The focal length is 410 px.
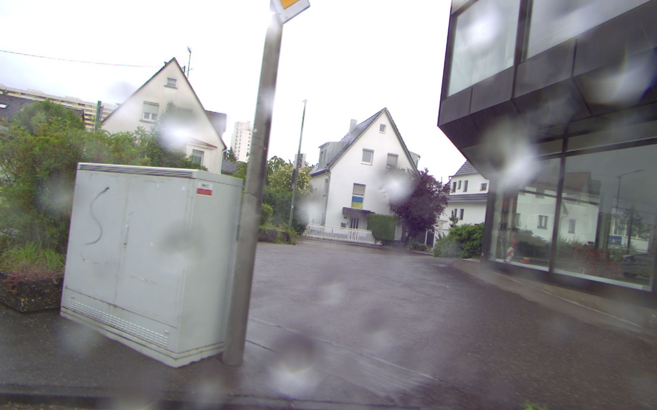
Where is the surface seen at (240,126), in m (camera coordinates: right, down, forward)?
(-0.72, -0.63, 3.41)

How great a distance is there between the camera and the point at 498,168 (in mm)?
10027

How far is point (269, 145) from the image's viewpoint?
11.1ft

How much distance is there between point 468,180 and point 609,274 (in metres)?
36.0

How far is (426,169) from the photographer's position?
34.8 m

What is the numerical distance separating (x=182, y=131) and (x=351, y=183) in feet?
44.4

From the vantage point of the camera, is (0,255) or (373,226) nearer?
(0,255)

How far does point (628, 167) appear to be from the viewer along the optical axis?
11705mm

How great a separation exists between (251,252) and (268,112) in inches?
44.4

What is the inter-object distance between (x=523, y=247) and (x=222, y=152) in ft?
77.2

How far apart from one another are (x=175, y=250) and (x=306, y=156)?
14.4 m

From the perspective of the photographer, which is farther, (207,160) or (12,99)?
(12,99)

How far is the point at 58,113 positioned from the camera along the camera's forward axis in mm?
41170

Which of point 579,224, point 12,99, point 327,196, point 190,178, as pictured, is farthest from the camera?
point 12,99

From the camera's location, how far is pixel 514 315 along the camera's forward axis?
6.14 metres

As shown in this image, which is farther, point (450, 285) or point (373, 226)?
point (373, 226)

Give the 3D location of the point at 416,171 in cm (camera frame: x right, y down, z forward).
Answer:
(775, -283, 3542)

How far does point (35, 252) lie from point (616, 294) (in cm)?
836

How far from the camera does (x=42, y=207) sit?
505 cm

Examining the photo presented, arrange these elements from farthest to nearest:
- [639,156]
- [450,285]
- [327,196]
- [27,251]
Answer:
1. [327,196]
2. [639,156]
3. [450,285]
4. [27,251]

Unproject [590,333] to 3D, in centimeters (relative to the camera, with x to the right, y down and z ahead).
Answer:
(372, 176, 552)

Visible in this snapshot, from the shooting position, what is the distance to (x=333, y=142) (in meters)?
35.9

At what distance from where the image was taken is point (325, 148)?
3711cm
